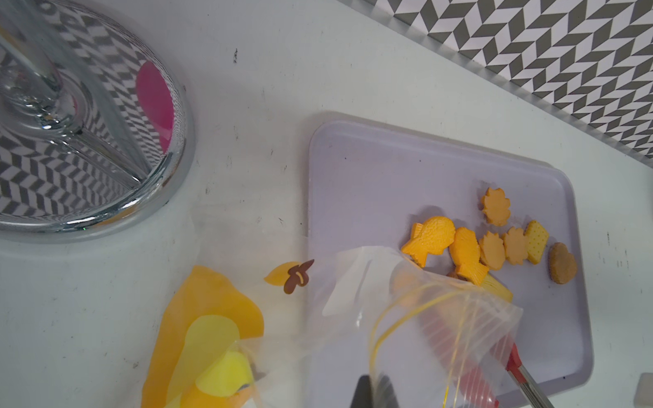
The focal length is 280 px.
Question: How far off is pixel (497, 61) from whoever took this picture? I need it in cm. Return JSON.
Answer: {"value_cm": 36.5}

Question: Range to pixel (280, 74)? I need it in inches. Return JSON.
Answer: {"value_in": 10.7}

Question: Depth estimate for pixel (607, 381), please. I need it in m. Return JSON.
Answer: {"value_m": 0.335}

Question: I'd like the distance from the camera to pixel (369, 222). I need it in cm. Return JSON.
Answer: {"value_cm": 26.9}

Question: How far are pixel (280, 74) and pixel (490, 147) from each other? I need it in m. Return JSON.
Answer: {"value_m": 0.268}

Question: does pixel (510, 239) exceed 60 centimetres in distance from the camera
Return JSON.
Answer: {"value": false}

